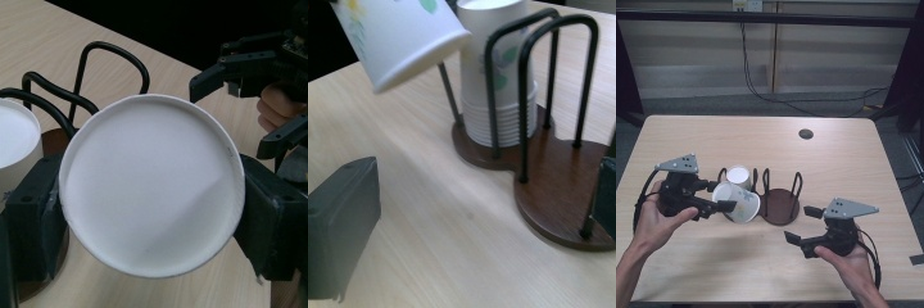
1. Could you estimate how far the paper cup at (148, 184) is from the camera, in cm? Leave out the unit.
8.2
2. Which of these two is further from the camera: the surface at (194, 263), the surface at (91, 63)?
surface at (91, 63)
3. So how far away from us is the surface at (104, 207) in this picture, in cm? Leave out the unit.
8.0
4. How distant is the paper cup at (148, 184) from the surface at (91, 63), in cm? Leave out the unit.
41.3
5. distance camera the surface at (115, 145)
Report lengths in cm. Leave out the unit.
8.2
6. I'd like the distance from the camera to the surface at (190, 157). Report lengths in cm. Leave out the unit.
8.4
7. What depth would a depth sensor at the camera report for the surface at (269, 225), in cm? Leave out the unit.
7.6
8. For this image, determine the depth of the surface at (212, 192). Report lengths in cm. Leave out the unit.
8.3
